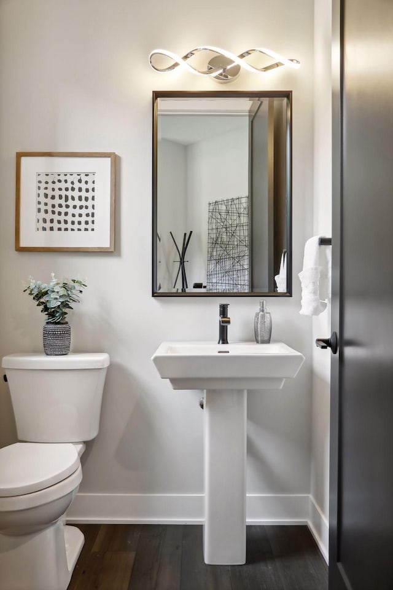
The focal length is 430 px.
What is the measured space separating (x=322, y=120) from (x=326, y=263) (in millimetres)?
662

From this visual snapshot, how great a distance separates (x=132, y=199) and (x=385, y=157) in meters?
1.32

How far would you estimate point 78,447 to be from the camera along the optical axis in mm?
1822

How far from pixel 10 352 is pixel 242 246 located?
47.5 inches

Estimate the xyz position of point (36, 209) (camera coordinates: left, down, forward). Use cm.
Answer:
(75, -40, 200)

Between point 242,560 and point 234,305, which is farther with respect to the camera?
point 234,305

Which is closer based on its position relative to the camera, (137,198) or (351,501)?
(351,501)

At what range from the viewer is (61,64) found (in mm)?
2004

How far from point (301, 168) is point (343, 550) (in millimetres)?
1551

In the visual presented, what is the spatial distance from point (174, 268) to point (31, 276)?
0.66m

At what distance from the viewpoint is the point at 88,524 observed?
1.99 metres

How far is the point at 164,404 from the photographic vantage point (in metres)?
2.04

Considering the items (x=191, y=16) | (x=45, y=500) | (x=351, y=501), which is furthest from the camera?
(x=191, y=16)

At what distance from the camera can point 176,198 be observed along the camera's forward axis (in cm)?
200

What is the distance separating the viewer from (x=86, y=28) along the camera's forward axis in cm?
200

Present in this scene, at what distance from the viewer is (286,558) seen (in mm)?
1721

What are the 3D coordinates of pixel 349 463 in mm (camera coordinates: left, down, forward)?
(-393, 433, 1099)

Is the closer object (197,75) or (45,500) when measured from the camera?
(45,500)

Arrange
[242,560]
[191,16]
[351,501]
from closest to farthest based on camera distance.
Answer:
[351,501], [242,560], [191,16]

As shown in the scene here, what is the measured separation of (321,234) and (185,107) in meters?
0.86

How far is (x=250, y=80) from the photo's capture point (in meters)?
2.00

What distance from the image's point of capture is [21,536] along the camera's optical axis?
1.44 m

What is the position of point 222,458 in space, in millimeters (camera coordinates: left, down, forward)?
(-103, 644, 1685)
